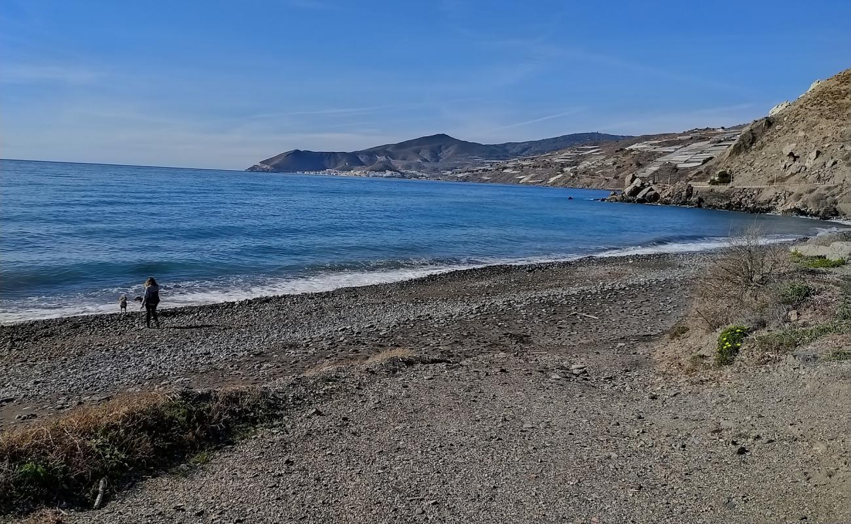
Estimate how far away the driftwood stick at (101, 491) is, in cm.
516.8
